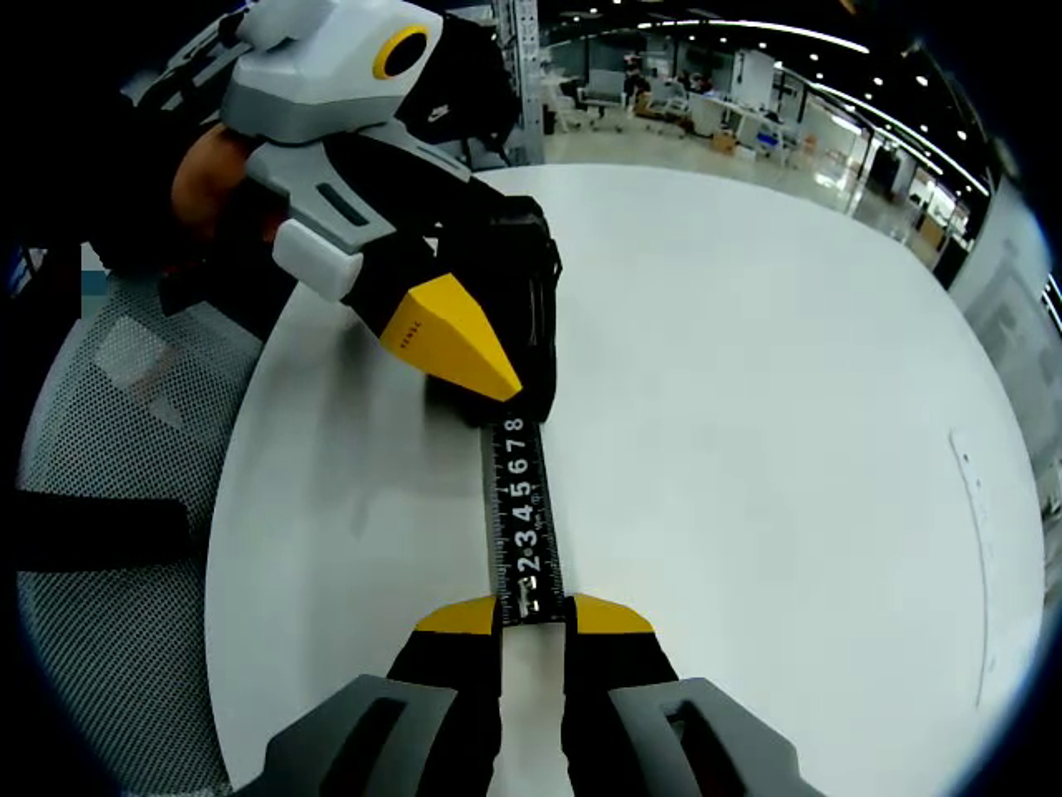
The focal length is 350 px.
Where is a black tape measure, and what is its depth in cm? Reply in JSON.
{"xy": [528, 588], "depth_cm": 10.9}
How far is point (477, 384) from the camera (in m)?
0.121
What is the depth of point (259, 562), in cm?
13.3
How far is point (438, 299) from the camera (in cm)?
10.8
